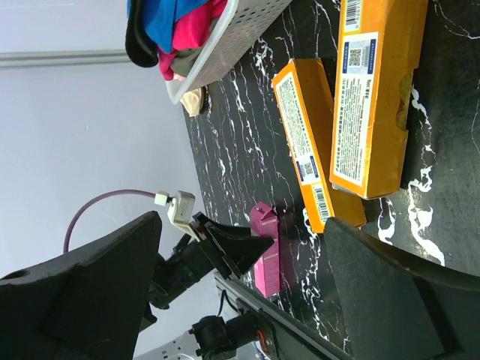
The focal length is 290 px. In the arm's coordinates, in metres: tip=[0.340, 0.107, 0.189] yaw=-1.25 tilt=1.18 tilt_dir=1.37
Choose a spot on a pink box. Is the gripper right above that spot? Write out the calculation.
Pink box: at (264, 220)
Where the gripper would land: (454, 169)
Gap right in the picture ≈ -0.247 m
Gap up in the picture ≈ -0.163 m
Picture right, in the arm's axes = (cos(yaw), sin(yaw)) = (cos(-1.25), sin(-1.25)) = (0.315, -0.949)
Picture up, in the arm's axes = (-sin(yaw), cos(yaw)) = (0.949, 0.315)
Move = gap right * picture right + gap up * picture up = -0.247 * (0.315, -0.949) + (-0.163) * (0.949, 0.315) = (-0.232, 0.183) m
Goal = tip + move = (0.340, 0.107) + (-0.232, 0.183) = (0.108, 0.290) m
Length of the move = sqrt((-0.232)^2 + 0.183^2) = 0.295 m
Lined up (within 0.02 m)? 0.295 >= 0.02, so no
